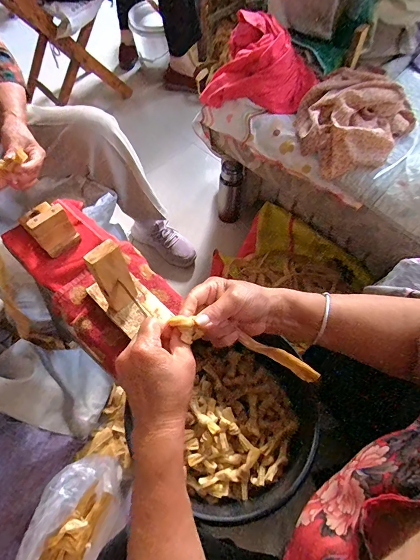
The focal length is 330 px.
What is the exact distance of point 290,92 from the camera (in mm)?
784

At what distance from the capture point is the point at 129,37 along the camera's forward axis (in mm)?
1503

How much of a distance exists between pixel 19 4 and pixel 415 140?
1252 millimetres

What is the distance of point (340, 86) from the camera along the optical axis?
75.2 cm

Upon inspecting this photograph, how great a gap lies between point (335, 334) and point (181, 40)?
159.8 cm

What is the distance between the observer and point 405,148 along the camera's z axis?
727 millimetres

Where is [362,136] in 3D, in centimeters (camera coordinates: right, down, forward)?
(30.6, -28.9, 66.9)

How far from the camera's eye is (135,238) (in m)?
1.109

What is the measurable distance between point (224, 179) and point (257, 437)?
2.337 feet

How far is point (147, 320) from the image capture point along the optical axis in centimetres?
35.1

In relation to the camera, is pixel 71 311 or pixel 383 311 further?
pixel 71 311

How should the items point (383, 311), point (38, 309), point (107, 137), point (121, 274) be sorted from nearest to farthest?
point (383, 311) → point (121, 274) → point (107, 137) → point (38, 309)

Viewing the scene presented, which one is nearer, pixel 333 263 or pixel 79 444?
pixel 79 444

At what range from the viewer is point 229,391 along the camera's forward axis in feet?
2.119

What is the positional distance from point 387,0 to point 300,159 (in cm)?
44.4

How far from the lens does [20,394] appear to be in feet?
2.280

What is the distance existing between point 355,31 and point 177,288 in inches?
31.78

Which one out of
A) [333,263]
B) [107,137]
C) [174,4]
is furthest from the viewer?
[174,4]

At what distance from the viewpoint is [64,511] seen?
27.77 inches

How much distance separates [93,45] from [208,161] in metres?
0.789

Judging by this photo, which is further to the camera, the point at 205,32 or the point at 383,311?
the point at 205,32

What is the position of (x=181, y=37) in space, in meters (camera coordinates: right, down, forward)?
(-0.129, -1.084, 1.488)

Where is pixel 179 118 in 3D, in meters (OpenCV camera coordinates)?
(-0.132, -0.704, 1.457)
